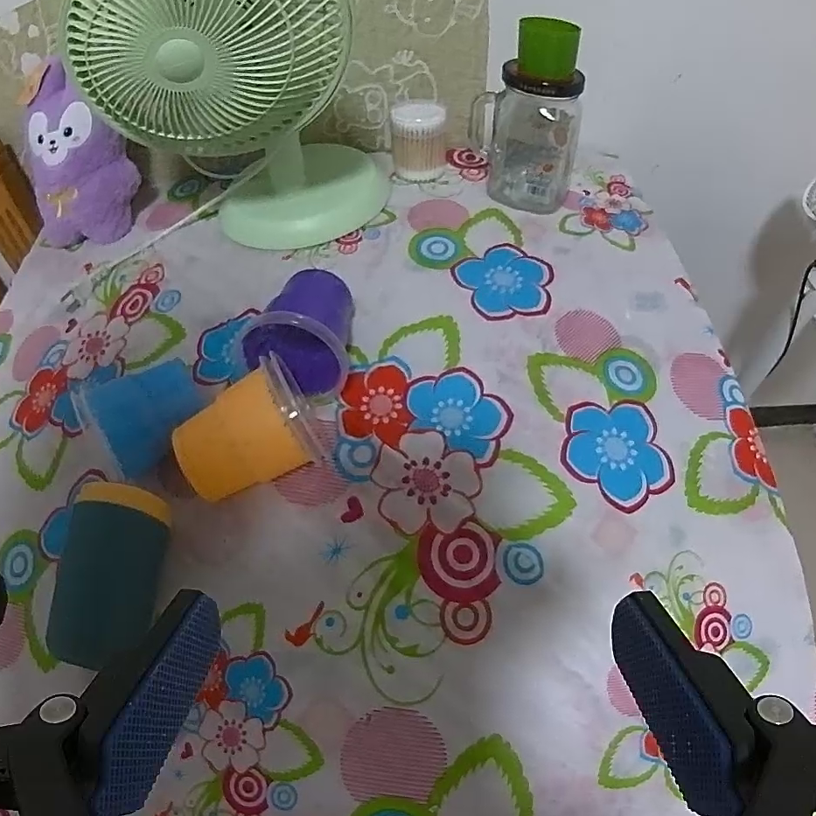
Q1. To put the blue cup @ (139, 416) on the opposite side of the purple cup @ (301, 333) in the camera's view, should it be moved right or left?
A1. Right

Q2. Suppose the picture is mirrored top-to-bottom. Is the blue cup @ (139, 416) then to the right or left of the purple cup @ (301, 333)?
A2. Left

